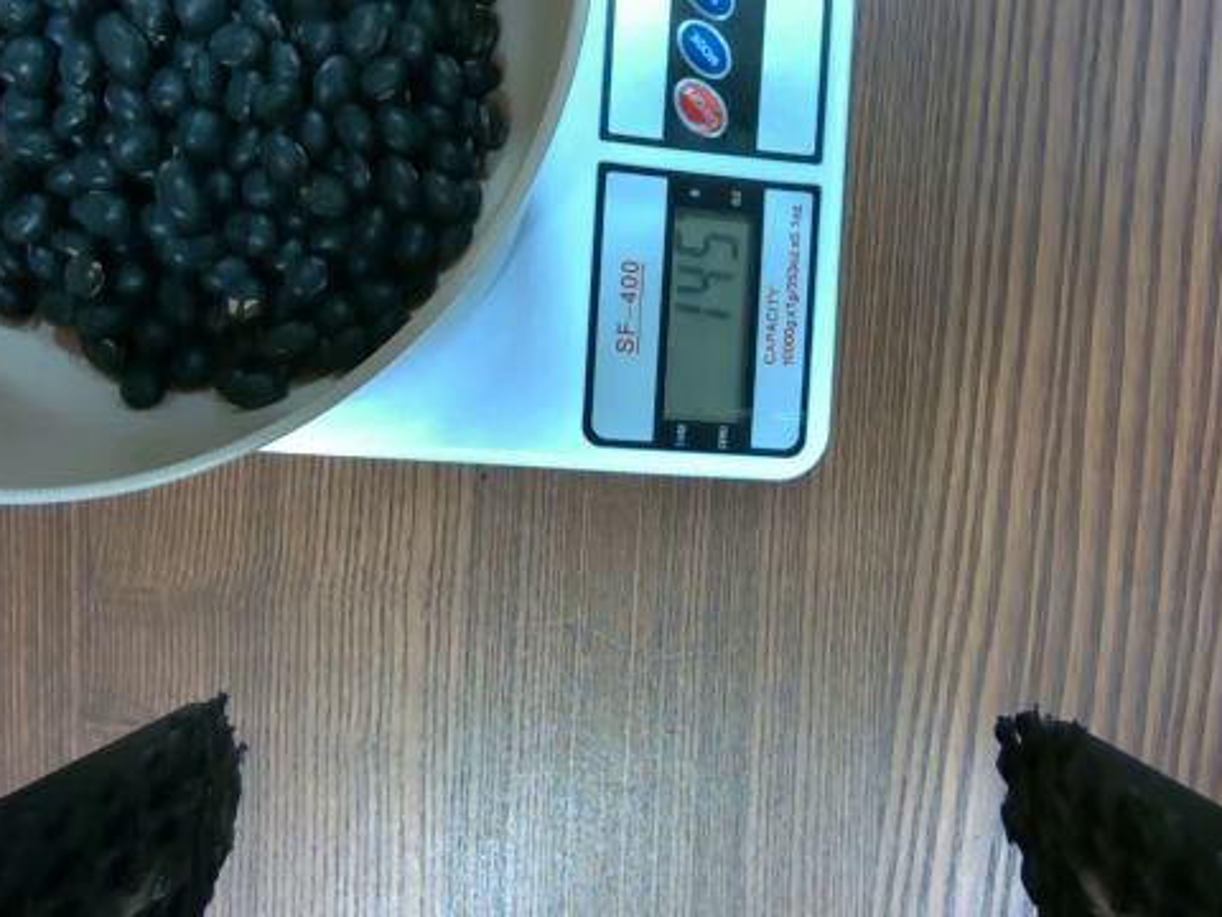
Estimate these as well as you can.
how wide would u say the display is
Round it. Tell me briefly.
Measured across, the display comes to 2 cm.
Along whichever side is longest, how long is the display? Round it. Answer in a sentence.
The overall length of the display works out to 5 cm.
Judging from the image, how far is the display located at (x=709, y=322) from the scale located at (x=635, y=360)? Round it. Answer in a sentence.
The distance separating the display located at (x=709, y=322) and the scale located at (x=635, y=360) is roughly 2 cm.
